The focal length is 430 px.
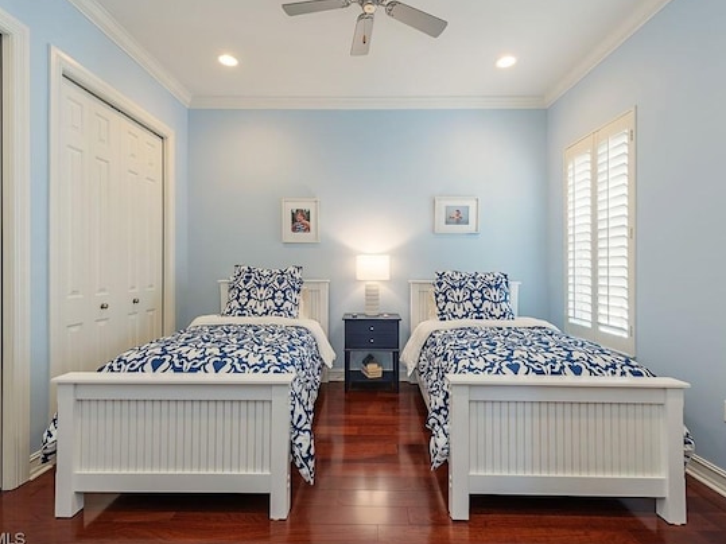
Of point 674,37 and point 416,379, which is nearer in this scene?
point 674,37

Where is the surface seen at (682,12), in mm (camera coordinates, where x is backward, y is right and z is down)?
(-2415, 1794, -1458)

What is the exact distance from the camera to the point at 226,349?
89.1 inches

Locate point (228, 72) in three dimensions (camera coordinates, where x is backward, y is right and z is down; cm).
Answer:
(-365, -114, -170)

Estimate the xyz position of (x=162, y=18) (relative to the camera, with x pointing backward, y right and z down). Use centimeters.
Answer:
(-286, -133, -169)

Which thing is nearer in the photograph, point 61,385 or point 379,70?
point 61,385

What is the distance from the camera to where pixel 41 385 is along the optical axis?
2.36 meters

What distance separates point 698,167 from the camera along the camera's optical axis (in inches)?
92.0

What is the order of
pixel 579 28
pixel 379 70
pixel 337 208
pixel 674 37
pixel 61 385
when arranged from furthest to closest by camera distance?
pixel 337 208
pixel 379 70
pixel 579 28
pixel 674 37
pixel 61 385

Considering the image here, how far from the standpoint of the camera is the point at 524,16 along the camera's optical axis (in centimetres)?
282

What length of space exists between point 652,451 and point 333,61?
10.7 ft

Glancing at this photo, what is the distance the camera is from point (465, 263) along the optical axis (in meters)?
4.26

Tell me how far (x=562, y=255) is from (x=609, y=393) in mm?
2280

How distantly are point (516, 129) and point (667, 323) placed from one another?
2405 millimetres

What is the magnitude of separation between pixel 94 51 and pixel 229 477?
278 cm

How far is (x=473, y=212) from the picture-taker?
167 inches

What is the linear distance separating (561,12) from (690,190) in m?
1.39

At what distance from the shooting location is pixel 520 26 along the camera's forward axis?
2925mm

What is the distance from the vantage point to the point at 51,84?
2416mm

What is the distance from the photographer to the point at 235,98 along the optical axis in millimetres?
4199

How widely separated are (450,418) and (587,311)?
83.1 inches

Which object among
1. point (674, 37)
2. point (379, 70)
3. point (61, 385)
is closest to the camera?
point (61, 385)

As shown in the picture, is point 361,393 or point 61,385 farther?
point 361,393
